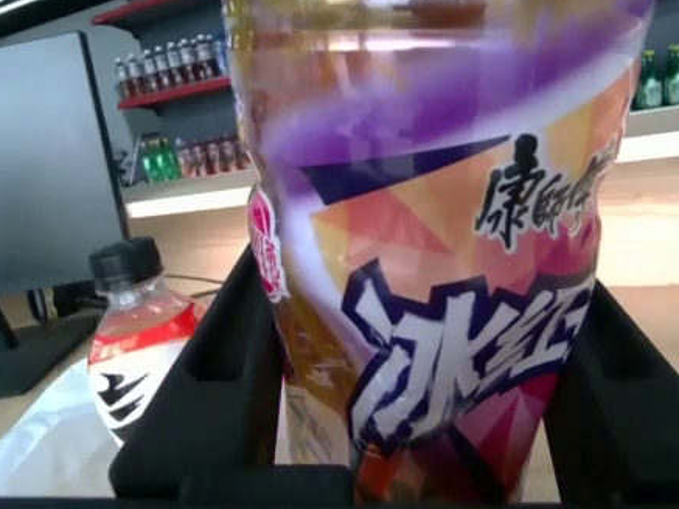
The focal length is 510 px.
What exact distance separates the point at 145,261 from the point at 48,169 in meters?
0.506

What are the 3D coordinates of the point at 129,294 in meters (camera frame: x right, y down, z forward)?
(-0.097, 0.018, 0.240)

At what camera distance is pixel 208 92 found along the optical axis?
85.07 inches

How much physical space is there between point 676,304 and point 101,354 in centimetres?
49.5

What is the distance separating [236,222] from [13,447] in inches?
16.39

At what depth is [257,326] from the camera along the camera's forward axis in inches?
3.56

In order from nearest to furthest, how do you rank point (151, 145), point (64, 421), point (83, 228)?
point (64, 421), point (83, 228), point (151, 145)

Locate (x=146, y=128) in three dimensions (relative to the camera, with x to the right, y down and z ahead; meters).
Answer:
(-0.906, -0.598, 2.419)

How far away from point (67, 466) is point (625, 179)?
0.494 m

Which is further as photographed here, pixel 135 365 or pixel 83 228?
pixel 83 228

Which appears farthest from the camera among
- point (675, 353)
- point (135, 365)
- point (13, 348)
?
point (13, 348)

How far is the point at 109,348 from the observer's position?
237 mm

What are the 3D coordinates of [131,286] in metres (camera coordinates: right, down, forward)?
(-0.095, 0.015, 0.237)

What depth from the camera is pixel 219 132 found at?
2231 mm

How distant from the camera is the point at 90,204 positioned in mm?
639

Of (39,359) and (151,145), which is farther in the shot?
(151,145)

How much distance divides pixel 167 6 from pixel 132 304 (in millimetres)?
2009

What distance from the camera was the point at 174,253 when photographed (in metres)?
0.720

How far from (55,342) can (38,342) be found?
0.127 ft

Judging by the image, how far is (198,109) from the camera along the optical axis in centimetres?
221.5

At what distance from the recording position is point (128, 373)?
230 millimetres

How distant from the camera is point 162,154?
7.252 feet

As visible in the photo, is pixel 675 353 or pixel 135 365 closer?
pixel 135 365
